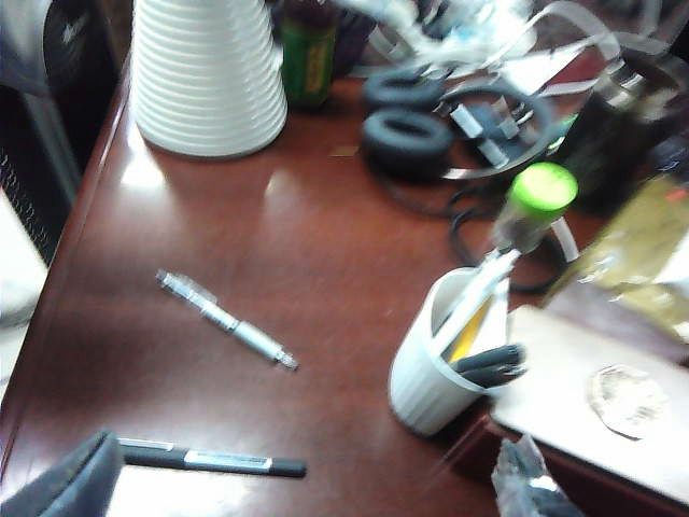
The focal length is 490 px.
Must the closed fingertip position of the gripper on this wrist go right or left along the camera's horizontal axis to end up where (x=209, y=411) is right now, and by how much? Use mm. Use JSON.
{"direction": "left", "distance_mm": 93}

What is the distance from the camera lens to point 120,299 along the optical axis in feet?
1.320

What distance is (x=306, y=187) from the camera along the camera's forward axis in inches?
20.52

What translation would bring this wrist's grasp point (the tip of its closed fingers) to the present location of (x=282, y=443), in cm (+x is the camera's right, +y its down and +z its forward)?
(-4.0, 9.5, 25.4)

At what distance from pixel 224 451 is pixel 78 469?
0.915ft

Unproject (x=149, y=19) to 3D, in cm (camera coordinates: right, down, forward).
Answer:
(-18.6, -21.9, 45.4)

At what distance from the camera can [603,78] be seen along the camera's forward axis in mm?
475

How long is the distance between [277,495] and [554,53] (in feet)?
2.453

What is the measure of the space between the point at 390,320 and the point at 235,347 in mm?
133

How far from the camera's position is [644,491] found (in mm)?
280

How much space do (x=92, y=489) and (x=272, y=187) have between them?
0.448 meters

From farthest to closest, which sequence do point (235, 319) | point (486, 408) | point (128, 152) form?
point (128, 152)
point (235, 319)
point (486, 408)

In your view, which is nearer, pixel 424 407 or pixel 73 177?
pixel 424 407

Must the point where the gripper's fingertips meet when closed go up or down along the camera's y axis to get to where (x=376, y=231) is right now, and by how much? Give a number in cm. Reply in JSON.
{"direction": "up", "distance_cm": 6.3}

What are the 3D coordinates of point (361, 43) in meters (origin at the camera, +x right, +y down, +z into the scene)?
(0.014, -0.281, 0.649)

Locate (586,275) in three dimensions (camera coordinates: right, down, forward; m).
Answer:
(0.183, 0.014, 0.381)

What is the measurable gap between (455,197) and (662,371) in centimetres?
27.2

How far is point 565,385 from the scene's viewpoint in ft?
1.018

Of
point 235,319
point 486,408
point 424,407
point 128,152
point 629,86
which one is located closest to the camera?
point 486,408

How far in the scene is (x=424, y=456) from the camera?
0.359m

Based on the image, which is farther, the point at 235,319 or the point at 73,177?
the point at 73,177

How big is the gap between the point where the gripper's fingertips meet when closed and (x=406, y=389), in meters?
0.262

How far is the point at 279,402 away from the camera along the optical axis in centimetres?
36.7

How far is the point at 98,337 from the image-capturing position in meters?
0.379

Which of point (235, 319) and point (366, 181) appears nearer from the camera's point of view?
point (235, 319)

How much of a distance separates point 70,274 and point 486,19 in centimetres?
66.2

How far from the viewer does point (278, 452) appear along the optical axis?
1.132 feet
